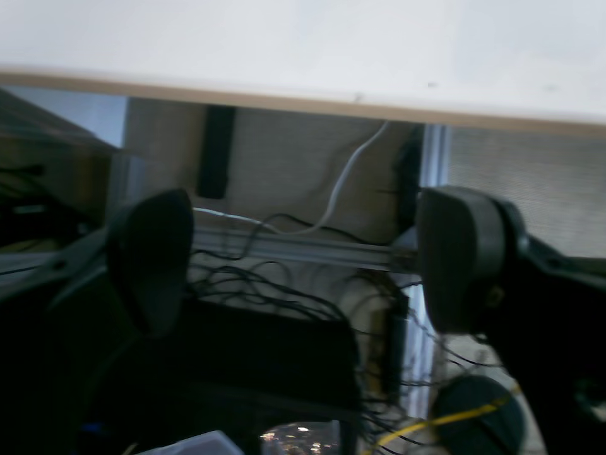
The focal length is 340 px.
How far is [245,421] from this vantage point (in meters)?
0.429

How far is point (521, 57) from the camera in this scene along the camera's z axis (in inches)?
6.45

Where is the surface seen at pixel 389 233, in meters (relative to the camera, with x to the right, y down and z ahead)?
(0.221, 0.015, 0.872)

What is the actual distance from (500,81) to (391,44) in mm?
56

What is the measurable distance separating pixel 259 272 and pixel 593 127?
809 millimetres

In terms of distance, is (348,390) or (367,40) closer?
(367,40)

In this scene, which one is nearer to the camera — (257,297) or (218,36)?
(218,36)

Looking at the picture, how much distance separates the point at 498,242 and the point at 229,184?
90.5 centimetres

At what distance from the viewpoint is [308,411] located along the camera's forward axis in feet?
1.389

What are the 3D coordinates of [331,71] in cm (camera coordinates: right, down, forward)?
(1.5, -8.0, 17.6)

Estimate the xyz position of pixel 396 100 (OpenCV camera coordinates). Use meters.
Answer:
(0.047, -0.063, 0.170)

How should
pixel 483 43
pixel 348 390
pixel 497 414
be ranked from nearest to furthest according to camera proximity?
pixel 483 43 < pixel 348 390 < pixel 497 414

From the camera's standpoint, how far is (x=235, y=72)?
0.183 meters

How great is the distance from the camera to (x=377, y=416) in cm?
80.9

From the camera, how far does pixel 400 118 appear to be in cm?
17.7

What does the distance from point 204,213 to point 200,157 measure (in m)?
0.158

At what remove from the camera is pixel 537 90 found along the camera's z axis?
0.162 meters

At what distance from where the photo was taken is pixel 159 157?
37.95 inches

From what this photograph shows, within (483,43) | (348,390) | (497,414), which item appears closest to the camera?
(483,43)

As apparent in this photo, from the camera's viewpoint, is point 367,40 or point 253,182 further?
point 253,182

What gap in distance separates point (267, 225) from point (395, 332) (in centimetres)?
41.8

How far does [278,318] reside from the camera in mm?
837

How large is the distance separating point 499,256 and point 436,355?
832 mm
